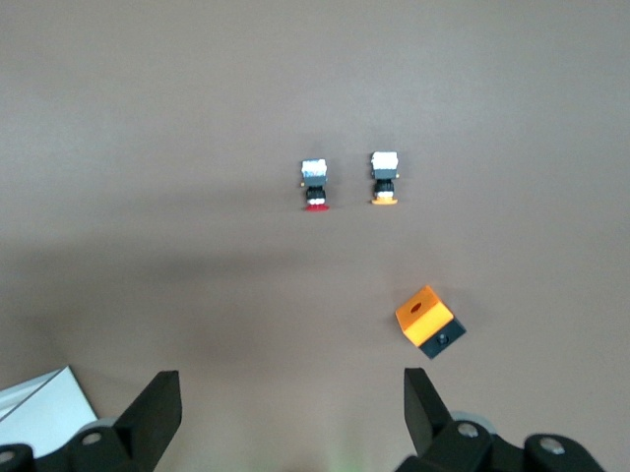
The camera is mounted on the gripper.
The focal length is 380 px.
How far must the fingertips go to be at the lego minifigure at <315, 184>?
Roughly 422mm.
